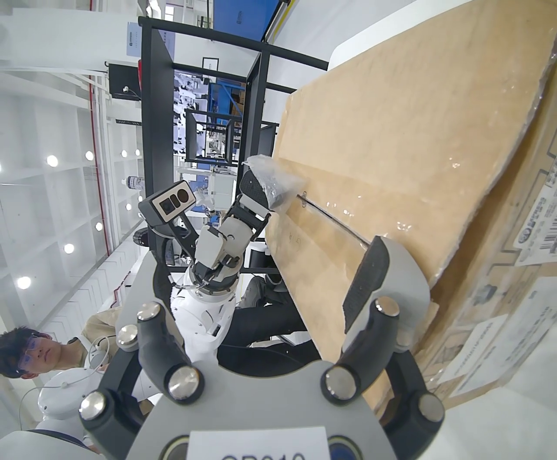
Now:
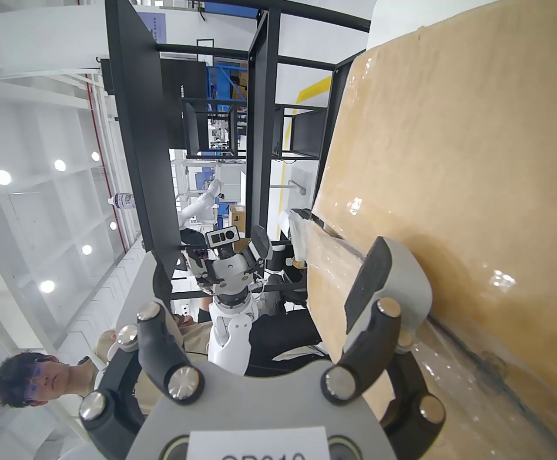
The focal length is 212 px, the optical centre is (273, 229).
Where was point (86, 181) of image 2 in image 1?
[76, 180]
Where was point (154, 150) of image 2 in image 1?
[162, 146]
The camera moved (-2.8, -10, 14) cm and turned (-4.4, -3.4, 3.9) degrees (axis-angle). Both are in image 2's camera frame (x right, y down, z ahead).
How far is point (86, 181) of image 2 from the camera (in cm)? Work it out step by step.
Match in image 1: (76, 180)
Lens distortion: too large to triangulate
Depth by eye ≈ 421.5 cm
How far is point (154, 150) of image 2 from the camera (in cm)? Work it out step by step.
Match in image 1: (162, 146)
Lens distortion: small
Corrected for the turn = (162, 146) rotated by (4.4, 3.4, -3.9) degrees = (168, 137)
Disparity in x = 168 - 154 = 14 px
Pixels from centre = 168 - 273 = -105 px
Depth = (focal length * move right - pixels from centre * move ahead) / disparity = (212 * (-2.8) - (-105) * 14) / 14 = (-593.6 - (-1470)) / 14 = 876.4 / 14 = 62.6 cm
